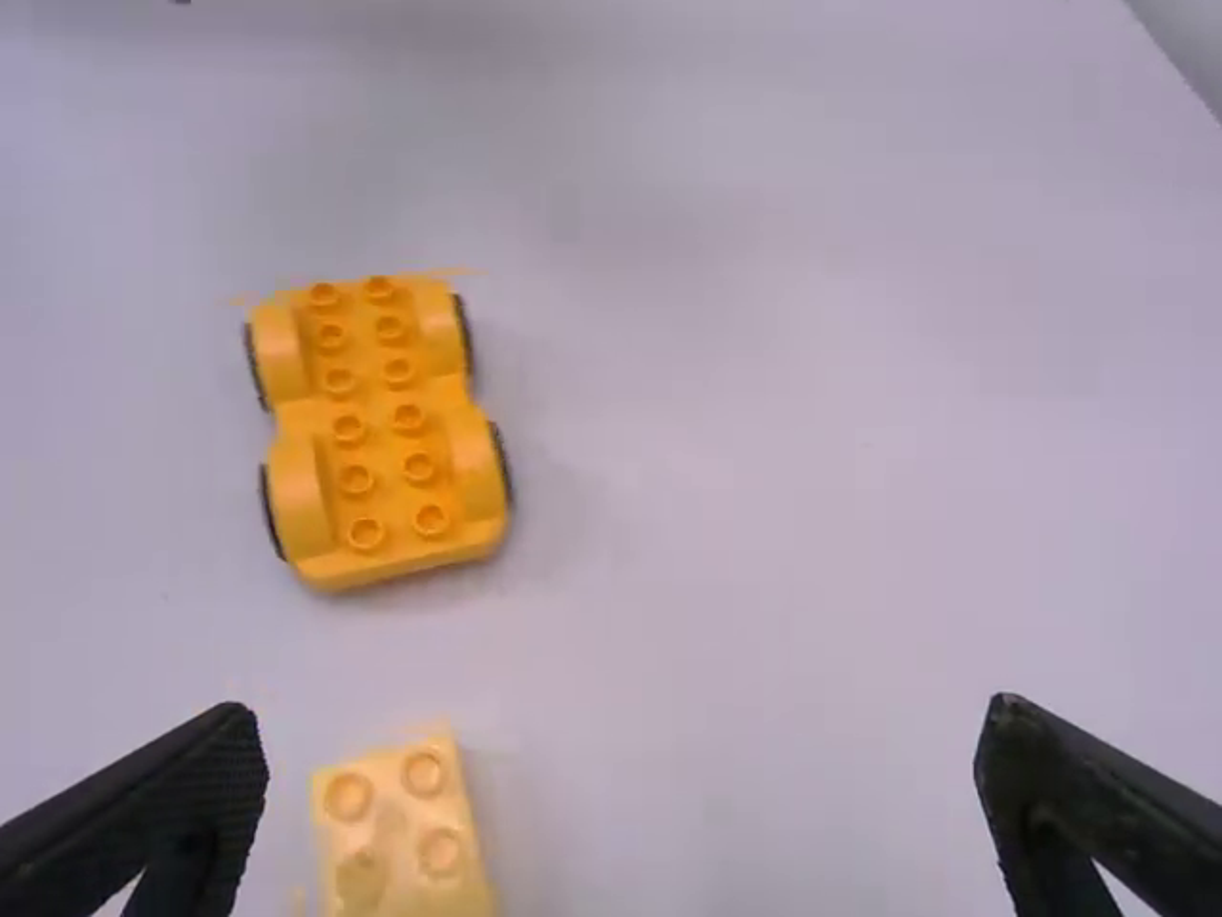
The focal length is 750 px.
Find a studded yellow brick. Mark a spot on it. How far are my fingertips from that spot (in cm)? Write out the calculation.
Where the fingertips would meet: pixel (618, 742), depth ≈ 9.5 cm
Studded yellow brick: pixel (392, 810), depth ≈ 16.0 cm
Forward = object depth - fingertip depth = 16.0 - 9.5 = 6.5 cm
Right of the fingertips ≈ -4.8 cm
Down from the fingertips ≈ 3.9 cm
Total distance = sqrt(forward^2 + right^2 + down^2) = sqrt(6.5^2 + (-4.8)^2 + 3.9^2) = 9.0 cm
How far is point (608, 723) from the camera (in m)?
0.19
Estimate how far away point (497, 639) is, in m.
0.20
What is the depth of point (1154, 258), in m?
0.33
